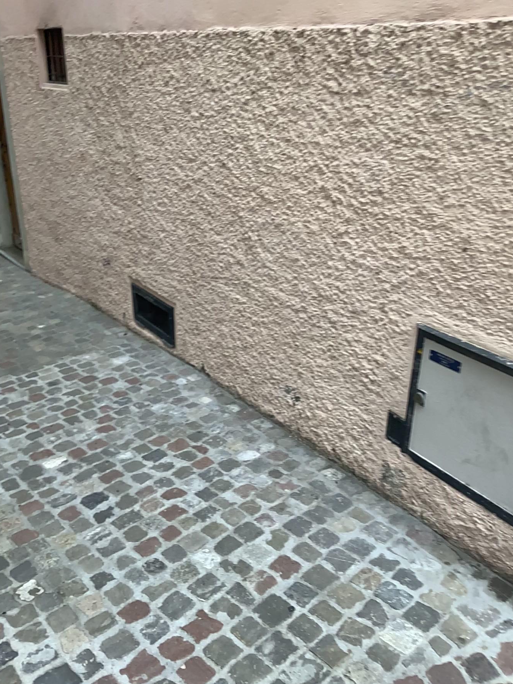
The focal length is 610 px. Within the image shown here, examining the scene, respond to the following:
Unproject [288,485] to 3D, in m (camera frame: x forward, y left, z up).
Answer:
(2.61, -0.14, -0.61)

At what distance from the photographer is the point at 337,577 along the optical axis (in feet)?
6.89

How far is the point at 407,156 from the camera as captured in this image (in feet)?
6.69

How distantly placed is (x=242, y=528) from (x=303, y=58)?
1.82 metres

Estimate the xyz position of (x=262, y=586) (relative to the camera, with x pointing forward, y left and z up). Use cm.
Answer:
(206, -2, -81)

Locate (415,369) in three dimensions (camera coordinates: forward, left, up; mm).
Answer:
(2209, -570, -100)

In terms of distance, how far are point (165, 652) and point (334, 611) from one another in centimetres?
54

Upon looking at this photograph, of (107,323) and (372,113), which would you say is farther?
(107,323)

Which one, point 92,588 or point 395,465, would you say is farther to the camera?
point 395,465

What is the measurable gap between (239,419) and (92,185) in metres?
2.00

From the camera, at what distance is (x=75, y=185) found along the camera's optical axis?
428 centimetres

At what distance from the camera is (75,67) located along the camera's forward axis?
3820mm

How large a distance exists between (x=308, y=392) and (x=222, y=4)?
1.70 metres

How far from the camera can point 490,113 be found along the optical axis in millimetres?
1763

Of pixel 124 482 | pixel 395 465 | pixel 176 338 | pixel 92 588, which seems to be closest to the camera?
pixel 92 588

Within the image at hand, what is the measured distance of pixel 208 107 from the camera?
9.77 feet

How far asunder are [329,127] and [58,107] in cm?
269

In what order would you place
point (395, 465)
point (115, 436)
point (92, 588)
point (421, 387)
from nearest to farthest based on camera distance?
point (92, 588)
point (421, 387)
point (395, 465)
point (115, 436)

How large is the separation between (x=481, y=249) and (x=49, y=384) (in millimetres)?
2615

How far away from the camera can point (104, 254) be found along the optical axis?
14.0 ft

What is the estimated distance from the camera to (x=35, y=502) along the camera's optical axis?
2506 mm

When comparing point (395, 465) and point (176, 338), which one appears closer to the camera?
point (395, 465)

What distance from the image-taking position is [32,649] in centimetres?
181
